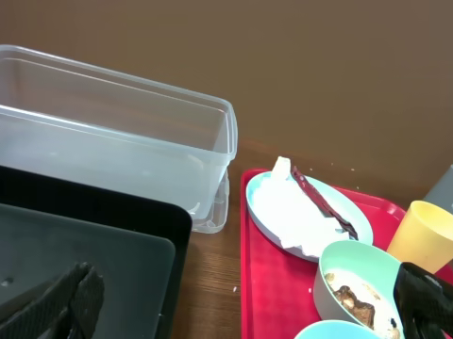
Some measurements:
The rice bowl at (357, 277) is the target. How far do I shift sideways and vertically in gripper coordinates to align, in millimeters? It's 123 millimeters right and 189 millimeters down in the gripper's frame.
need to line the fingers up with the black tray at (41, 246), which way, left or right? From what I can see, left.
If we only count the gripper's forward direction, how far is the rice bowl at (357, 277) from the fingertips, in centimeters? Roughly 18.7 centimeters.
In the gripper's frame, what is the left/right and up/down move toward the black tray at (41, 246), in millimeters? You'd move 189 millimeters left and 112 millimeters down.
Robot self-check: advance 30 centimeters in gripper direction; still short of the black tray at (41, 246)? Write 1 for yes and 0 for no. 0
